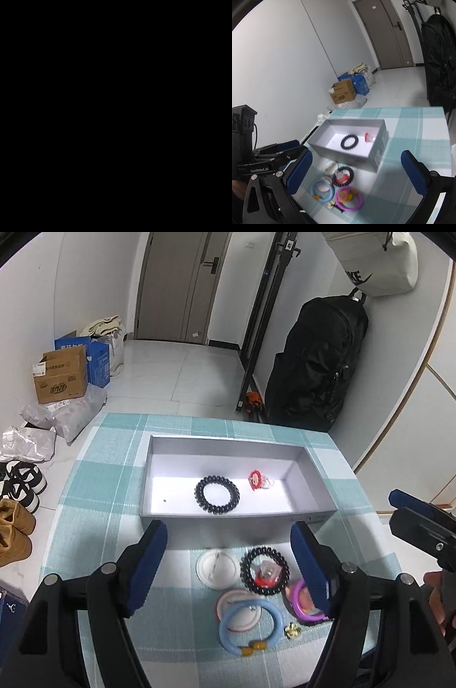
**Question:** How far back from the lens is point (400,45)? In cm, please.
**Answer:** around 171.2 cm

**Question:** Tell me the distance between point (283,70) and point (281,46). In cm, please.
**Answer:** around 27.3 cm

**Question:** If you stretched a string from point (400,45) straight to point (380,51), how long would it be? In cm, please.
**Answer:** around 50.7 cm

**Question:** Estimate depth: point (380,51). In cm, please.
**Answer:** around 208.8 cm

